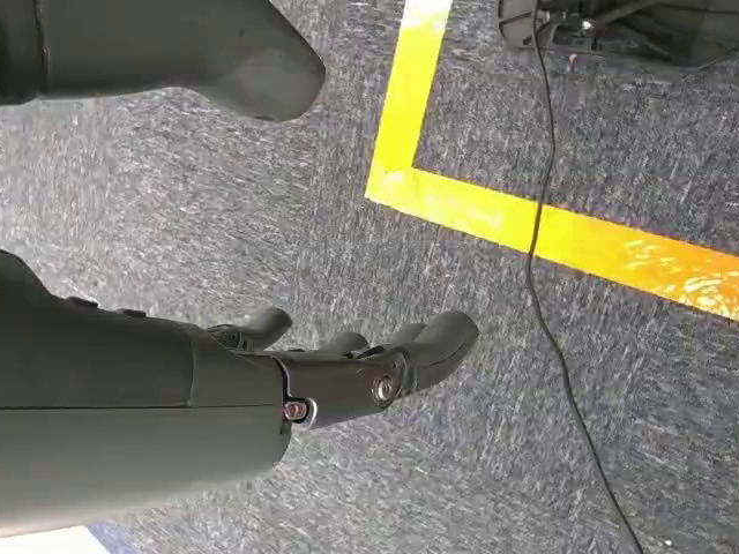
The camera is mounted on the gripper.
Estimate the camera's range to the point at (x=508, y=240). 0.481 m
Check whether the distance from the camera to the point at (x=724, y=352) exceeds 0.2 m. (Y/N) Y
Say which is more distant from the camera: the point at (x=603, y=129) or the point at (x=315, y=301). the point at (x=315, y=301)
